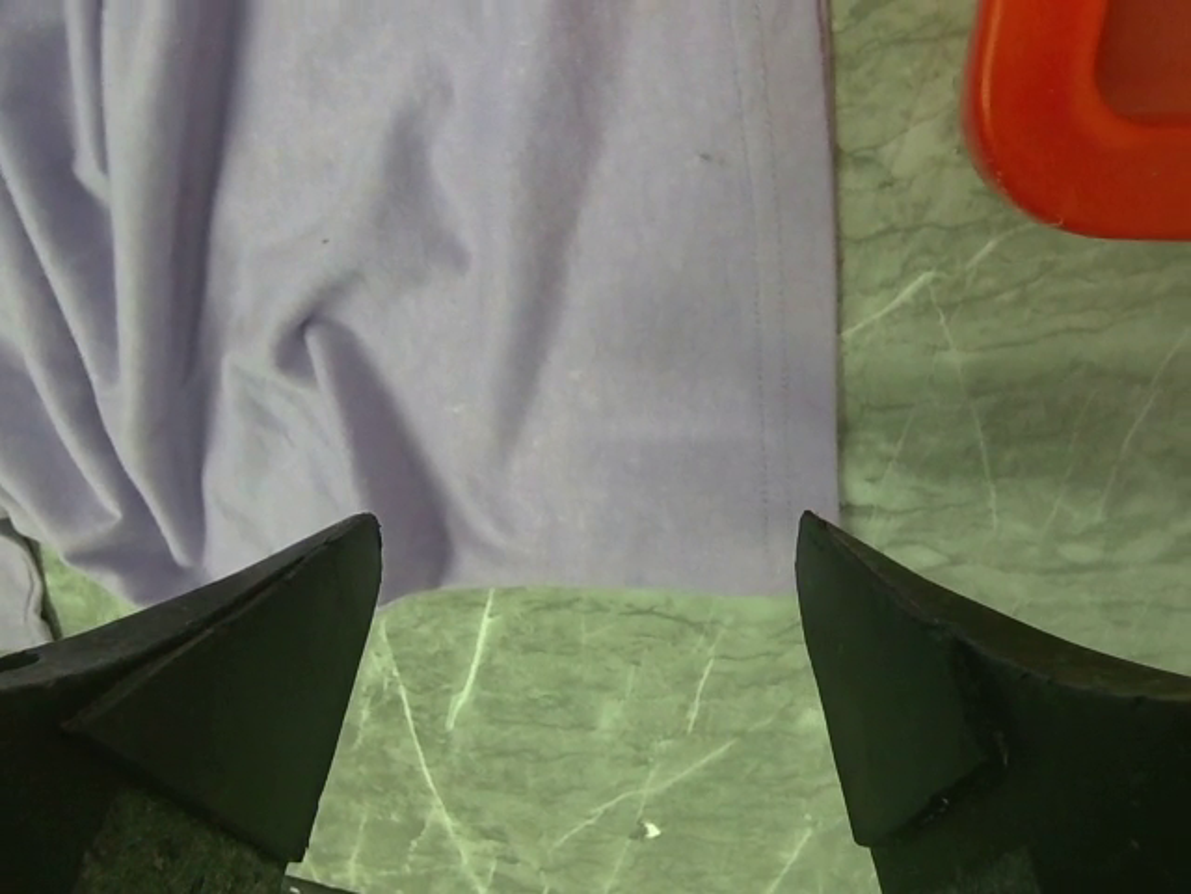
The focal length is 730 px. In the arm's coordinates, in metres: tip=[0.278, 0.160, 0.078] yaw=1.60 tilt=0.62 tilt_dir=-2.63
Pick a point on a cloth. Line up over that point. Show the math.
Cloth: at (473, 270)
Spot straight below the gripper: (668, 436)
Error right in the picture ≈ -0.058 m
Error up in the picture ≈ 0.045 m
Picture right, in the arm's axes = (cos(yaw), sin(yaw)) = (cos(1.60), sin(1.60)) = (-0.029, 1.000)
Picture up, in the arm's axes = (-sin(yaw), cos(yaw)) = (-1.000, -0.029)
Move = error right × picture right + error up × picture up = -0.058 × (-0.029, 1.000) + 0.045 × (-1.000, -0.029) = (-0.043, -0.059) m
Target = tip + move = (0.278, 0.160) + (-0.043, -0.059) = (0.235, 0.101) m
Length of the move = √((-0.043)² + (-0.059)²) = 0.073 m
Lined up before the move (within 0.02 m)? 0.073 ≥ 0.02, so no
